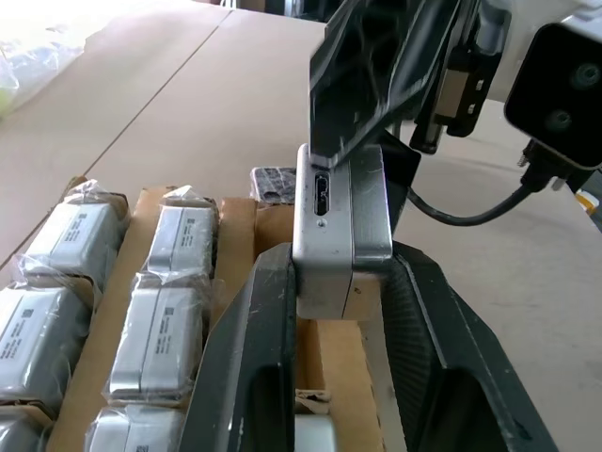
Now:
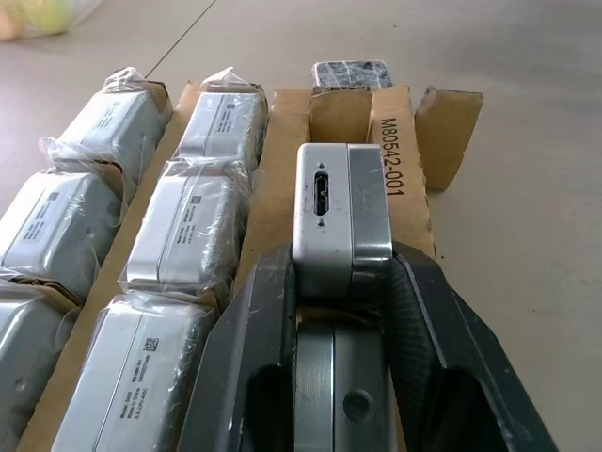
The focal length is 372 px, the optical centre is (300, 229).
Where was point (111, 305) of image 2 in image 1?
[99, 418]
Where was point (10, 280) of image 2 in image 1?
out of view
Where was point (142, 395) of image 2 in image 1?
out of view
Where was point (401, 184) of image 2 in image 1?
hidden
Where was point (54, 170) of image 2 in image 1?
[23, 286]
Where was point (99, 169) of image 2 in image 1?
[70, 282]
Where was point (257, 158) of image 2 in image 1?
[213, 265]
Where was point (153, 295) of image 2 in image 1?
[138, 404]
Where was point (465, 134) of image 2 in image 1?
hidden
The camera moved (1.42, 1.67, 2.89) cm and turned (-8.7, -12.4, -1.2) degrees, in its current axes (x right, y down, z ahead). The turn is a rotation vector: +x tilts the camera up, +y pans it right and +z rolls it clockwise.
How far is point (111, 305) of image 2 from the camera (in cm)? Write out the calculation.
Match in image 1: (99, 418)
Lens distortion: small
With the camera's turn undone = (99, 418) rotated by (8.7, 12.4, 1.2) degrees = (199, 336)
Parallax in x = 199 - 111 = 88 px
Pixels from centre = 199 - 300 = -101 px
Depth = (focal length · move right - pixels from centre · move ahead) / parallax = (372 · 1.42 - (-101) · 2.89) / 88 = (528.24 - (-291.89)) / 88 = 820.13 / 88 = 9.3 cm
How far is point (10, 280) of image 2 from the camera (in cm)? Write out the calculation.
Match in image 1: out of view, so can't triangulate
Depth ≈ 10.0 cm
